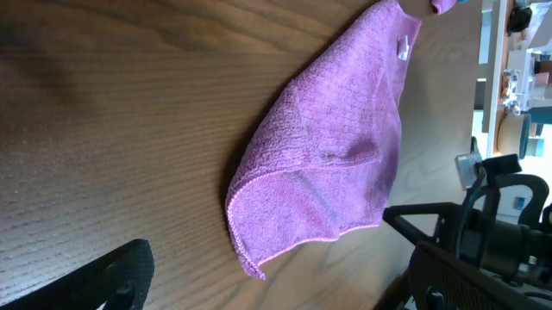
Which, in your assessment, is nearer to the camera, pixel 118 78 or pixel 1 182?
pixel 1 182

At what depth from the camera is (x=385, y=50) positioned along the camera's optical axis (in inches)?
13.15

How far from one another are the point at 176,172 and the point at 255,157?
5.8 cm

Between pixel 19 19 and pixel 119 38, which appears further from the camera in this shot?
pixel 119 38

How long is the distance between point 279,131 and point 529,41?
1.271 metres

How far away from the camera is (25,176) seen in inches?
5.01

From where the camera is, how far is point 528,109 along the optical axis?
1.283 m

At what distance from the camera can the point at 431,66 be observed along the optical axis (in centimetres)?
49.2

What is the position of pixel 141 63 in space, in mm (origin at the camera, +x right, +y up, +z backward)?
(-77, 52, -157)

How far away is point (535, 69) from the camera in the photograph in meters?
1.286

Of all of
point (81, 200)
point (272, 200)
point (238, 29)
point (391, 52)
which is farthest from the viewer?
point (391, 52)

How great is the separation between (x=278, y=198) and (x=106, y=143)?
0.449 feet

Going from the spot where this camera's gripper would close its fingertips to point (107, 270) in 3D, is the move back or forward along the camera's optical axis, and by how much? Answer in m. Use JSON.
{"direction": "back", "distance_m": 0.023}

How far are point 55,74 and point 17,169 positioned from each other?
4.7 centimetres

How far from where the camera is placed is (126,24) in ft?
0.489

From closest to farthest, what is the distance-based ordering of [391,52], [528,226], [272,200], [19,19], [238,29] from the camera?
[19,19]
[238,29]
[272,200]
[528,226]
[391,52]

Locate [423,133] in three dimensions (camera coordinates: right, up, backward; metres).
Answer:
(0.263, 0.039, -0.503)

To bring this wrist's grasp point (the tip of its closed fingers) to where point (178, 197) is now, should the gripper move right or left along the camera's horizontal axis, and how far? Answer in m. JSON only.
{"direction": "left", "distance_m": 0.064}

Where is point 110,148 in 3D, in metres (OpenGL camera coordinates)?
(-0.091, 0.004, -0.151)

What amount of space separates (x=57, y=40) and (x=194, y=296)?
0.575 ft

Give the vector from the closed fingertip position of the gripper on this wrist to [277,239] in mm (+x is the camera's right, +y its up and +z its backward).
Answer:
(0, -41, -153)

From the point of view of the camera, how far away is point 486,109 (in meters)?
1.012

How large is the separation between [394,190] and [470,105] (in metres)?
0.490

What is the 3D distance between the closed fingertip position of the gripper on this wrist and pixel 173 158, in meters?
0.109

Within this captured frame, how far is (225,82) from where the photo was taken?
0.647 feet

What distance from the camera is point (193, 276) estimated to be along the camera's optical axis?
19.7 centimetres
